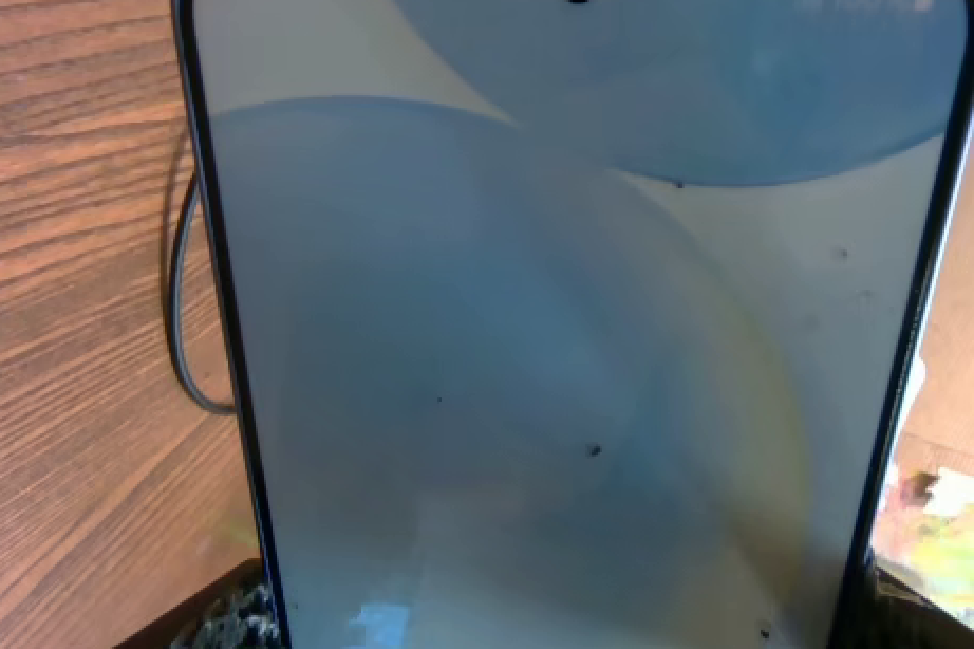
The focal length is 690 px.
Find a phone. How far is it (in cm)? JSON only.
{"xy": [579, 180], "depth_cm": 7.0}
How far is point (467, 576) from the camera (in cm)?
8.8
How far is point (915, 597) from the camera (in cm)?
7.8
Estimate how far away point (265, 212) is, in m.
0.071
